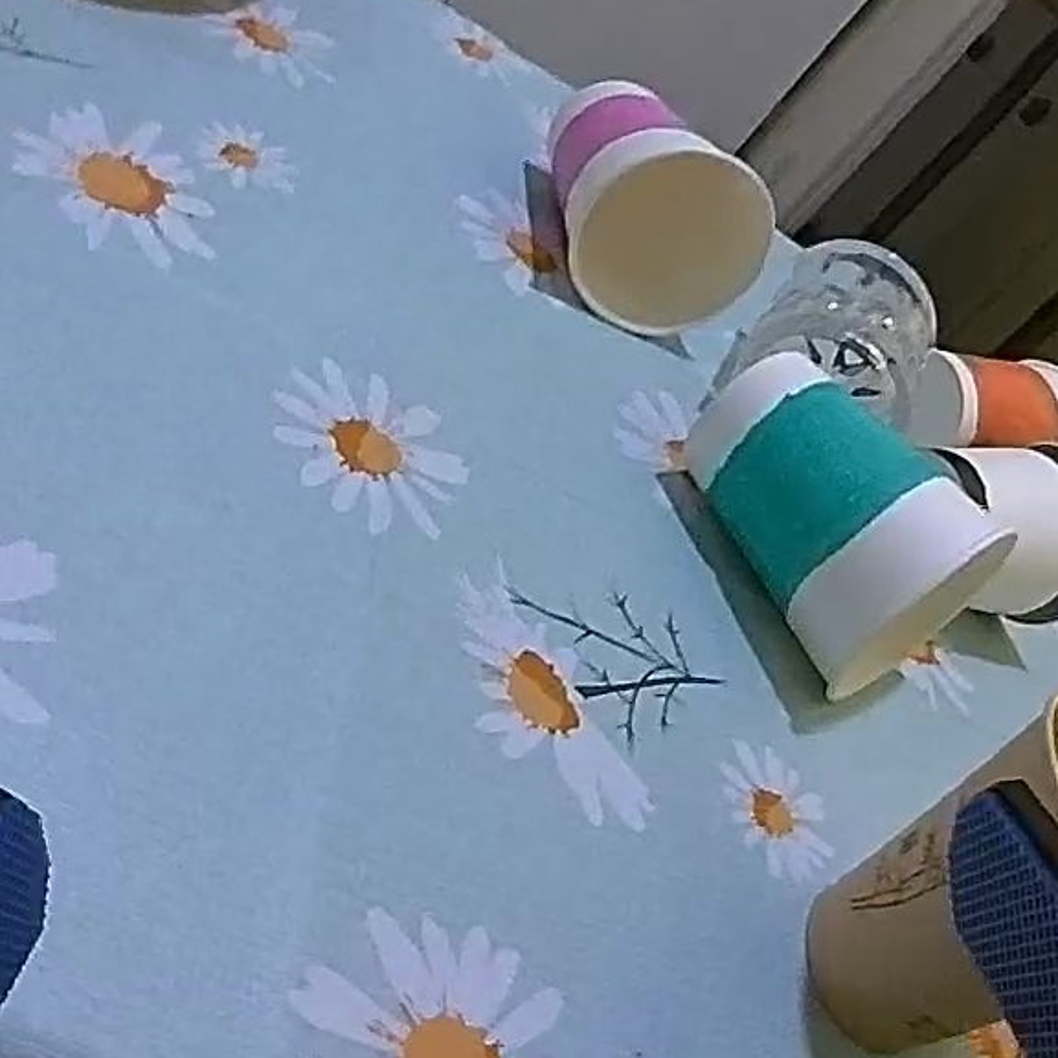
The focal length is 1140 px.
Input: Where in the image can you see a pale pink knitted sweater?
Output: I can't find the pale pink knitted sweater in this picture.
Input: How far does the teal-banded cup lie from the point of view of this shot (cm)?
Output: Roughly 31.1 centimetres.
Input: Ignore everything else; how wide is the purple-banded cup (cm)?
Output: Roughly 9.5 centimetres.
